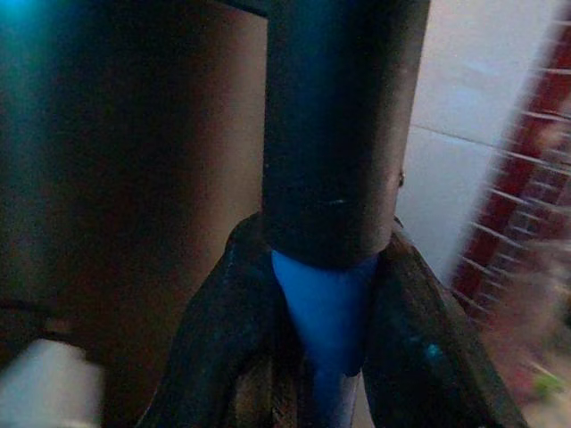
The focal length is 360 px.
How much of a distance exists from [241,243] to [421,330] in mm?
36

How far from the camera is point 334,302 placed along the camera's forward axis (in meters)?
0.063

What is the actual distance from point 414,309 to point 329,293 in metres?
0.015

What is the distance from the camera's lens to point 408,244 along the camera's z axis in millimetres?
75

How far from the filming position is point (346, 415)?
0.083 metres

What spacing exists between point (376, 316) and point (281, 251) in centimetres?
2.2

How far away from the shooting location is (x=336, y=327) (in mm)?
66

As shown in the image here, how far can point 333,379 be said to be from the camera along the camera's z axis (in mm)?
72

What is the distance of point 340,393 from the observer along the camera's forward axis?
2.93 inches

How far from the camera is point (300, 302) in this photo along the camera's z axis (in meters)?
0.063

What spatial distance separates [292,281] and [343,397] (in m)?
0.031

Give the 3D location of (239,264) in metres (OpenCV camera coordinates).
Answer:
(-0.008, 0.010, 0.065)

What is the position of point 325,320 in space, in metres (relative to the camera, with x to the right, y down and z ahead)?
(0.007, 0.020, 0.065)

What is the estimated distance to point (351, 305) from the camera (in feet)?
0.212

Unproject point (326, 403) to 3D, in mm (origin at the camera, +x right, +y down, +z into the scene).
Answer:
(9, 41, 77)

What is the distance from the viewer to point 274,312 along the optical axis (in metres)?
0.061

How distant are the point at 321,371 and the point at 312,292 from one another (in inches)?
0.81
